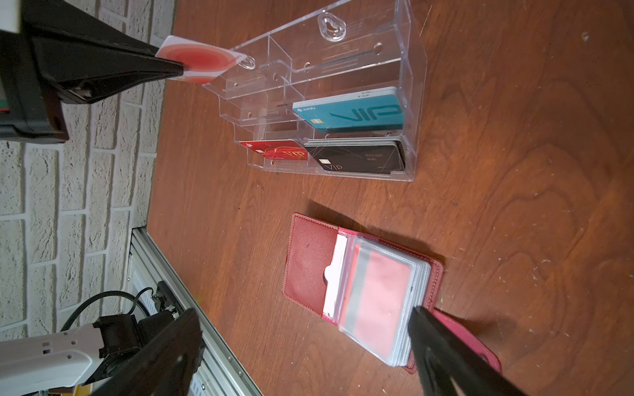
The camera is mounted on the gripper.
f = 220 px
Looking through the camera, the spot at (89, 33) is about 5.3 in away.
The spot at (436, 172) lies at roughly 7.7 in from the camera.
The distance between the lens and the spot at (370, 103) is 6.3 in.
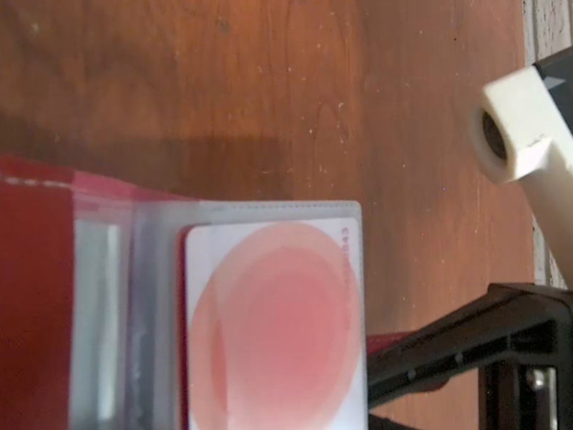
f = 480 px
Looking through the camera, the spot at (187, 292) is about 3.8 in away.
The spot at (59, 390) lies at roughly 3.4 in from the camera.
The distance between the lens and the spot at (73, 402) is 3.4 in.
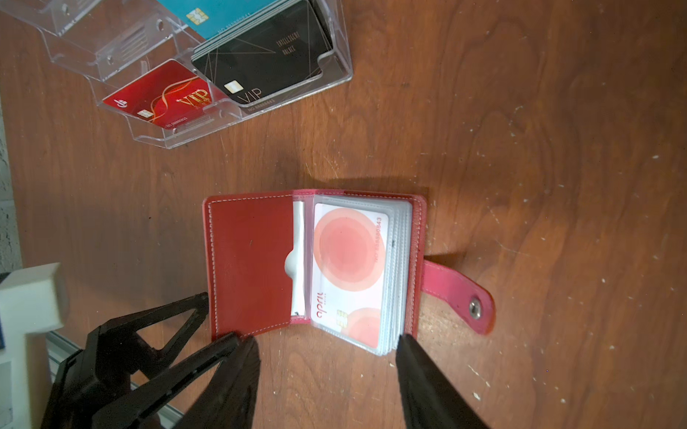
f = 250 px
Looking through the camera, the spot at (301, 147) is about 7.6 in away.
The spot at (160, 235) lies at roughly 10.4 in from the camera.
The distance between the lens and the spot at (348, 197) is 6.7 in.
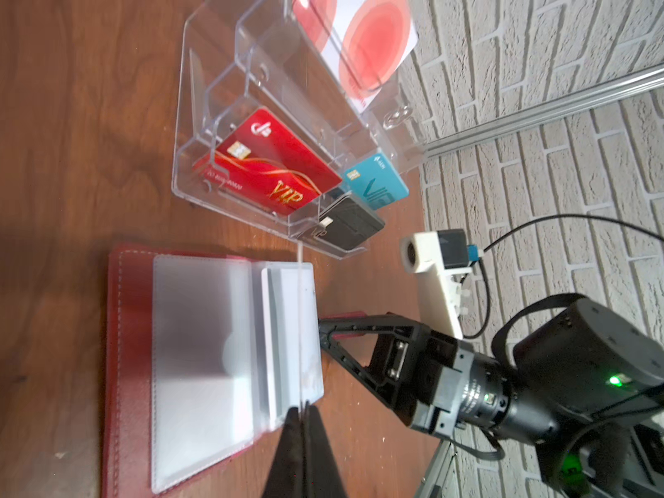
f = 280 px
Looking through the camera, the spot at (362, 280) is about 14.0 in away.
The spot at (318, 150) lies at roughly 6.8 in from the camera.
The distance between the lens and the spot at (72, 50) is 4.1 in.
